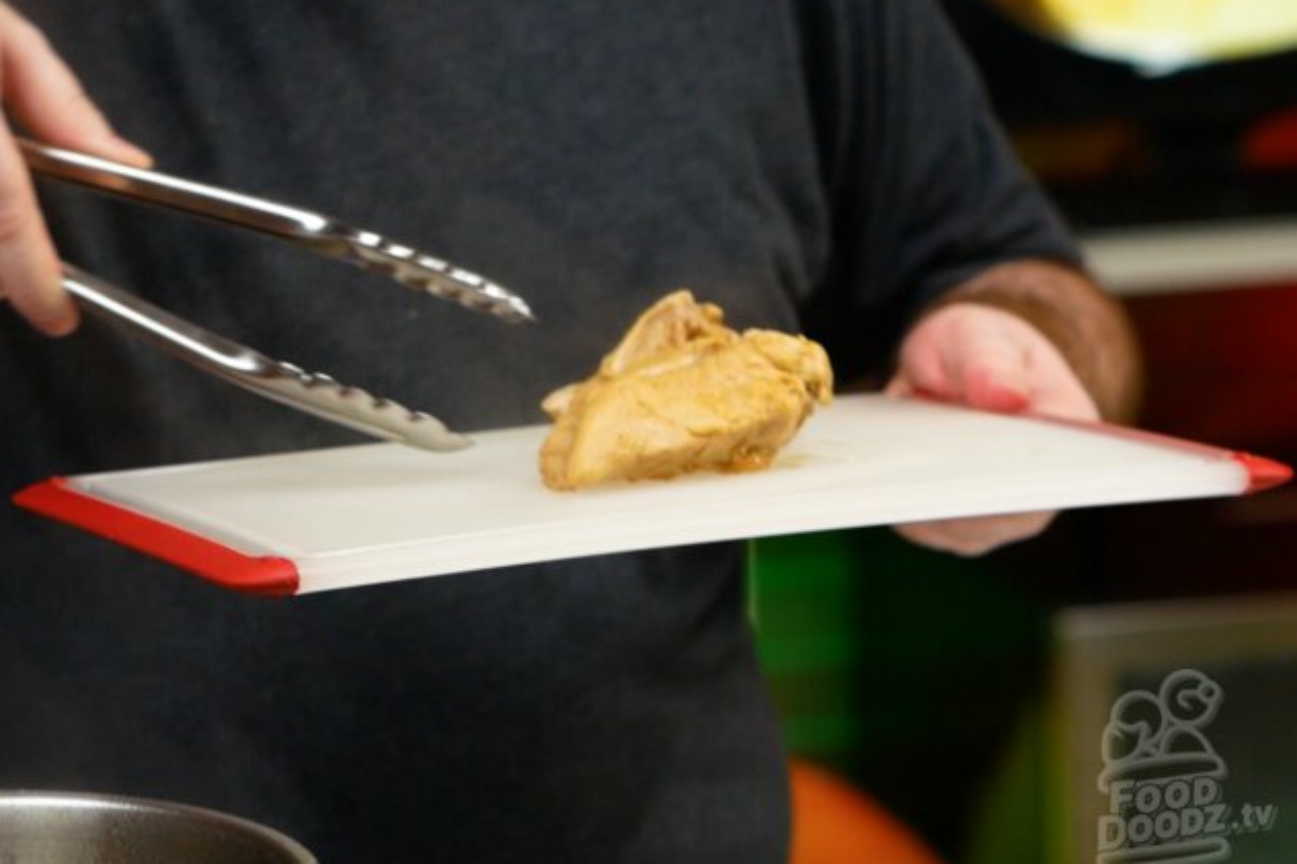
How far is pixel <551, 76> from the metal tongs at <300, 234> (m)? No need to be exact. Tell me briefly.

I get 0.4 m.

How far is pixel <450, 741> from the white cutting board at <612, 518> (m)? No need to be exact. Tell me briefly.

I get 0.3 m.

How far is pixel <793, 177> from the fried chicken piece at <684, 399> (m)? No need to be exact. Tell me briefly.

I get 0.3 m.

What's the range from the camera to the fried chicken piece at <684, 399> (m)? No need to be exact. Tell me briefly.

1.3 m or so.

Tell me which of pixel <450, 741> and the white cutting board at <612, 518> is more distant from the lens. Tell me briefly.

Farther: pixel <450, 741>

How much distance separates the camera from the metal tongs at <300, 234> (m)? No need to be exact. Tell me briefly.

I'd say 1.2 m.

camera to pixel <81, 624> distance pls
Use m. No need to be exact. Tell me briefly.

About 1.4 m from the camera.

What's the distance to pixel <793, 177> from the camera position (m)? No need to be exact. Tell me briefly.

That's 1.5 m.

